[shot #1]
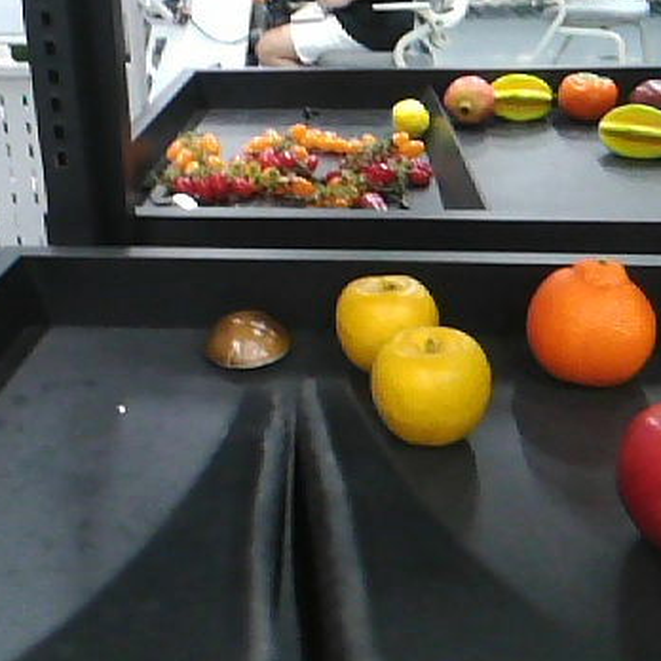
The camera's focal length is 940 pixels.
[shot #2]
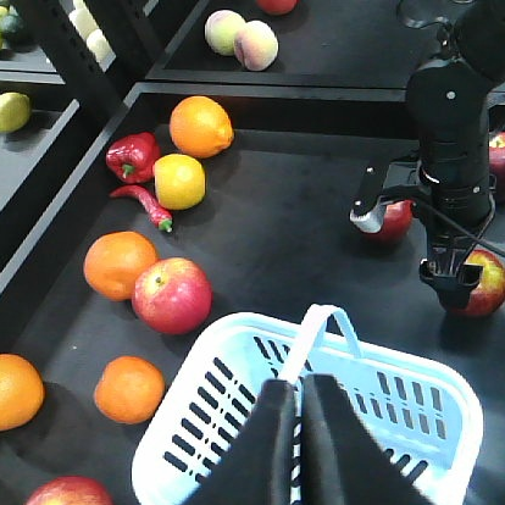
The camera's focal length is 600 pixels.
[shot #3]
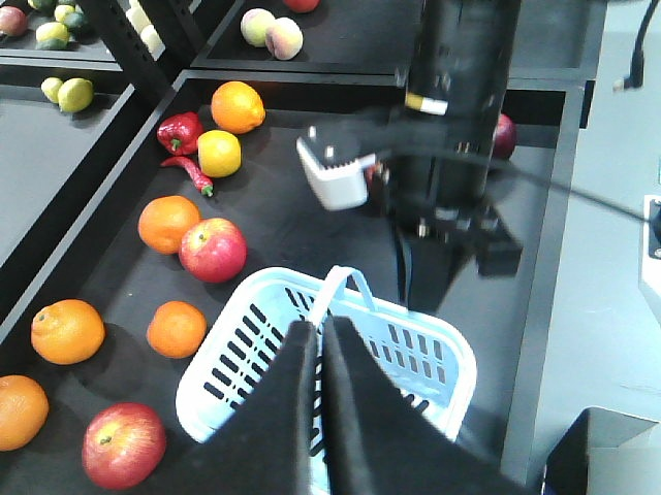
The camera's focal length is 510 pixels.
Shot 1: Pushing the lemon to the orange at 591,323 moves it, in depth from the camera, closer
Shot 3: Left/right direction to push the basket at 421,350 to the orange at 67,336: left.
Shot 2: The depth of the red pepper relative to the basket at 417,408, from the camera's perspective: farther.
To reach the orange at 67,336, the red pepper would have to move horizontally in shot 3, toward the left.
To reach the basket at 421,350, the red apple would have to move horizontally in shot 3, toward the right.
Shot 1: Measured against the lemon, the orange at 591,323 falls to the right in the image.
